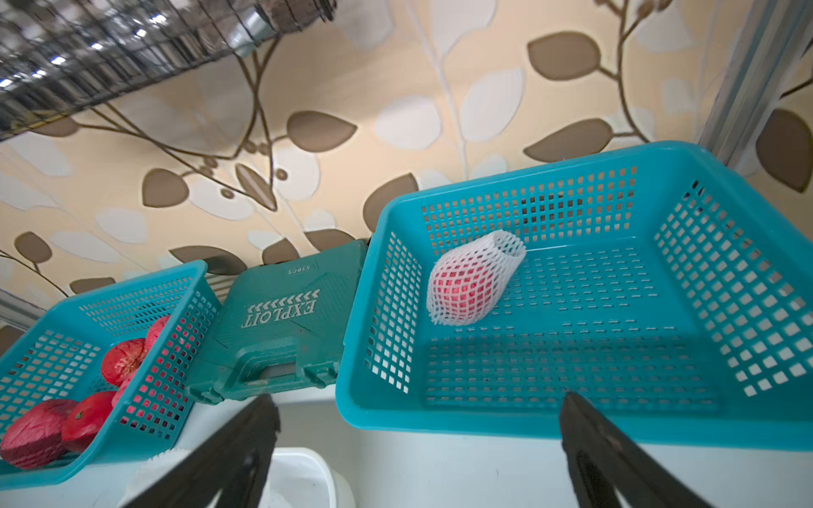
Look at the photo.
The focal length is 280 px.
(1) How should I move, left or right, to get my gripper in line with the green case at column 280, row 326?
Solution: left
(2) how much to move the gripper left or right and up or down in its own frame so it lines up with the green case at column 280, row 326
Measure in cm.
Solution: 17.8 left, then 16.6 down
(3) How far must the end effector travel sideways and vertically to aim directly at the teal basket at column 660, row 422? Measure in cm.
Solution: 14.2 right, then 7.0 down
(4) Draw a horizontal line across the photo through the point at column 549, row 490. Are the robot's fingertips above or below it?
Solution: above
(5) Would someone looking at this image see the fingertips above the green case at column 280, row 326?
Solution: no
